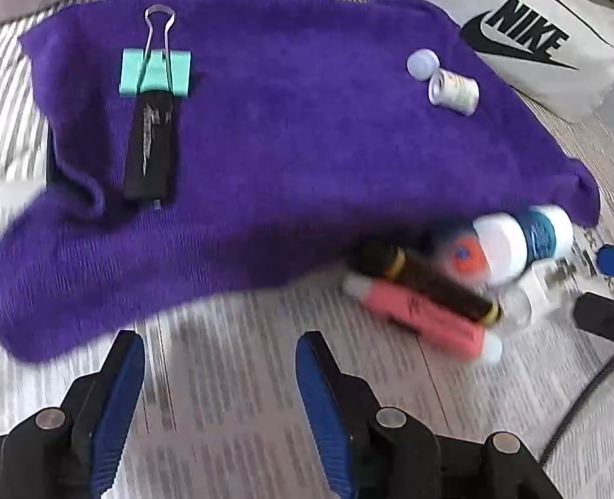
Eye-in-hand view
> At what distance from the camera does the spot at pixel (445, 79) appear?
0.269 m
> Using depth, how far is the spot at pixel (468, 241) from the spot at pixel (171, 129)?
0.161 m
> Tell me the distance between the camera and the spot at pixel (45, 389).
0.121 m
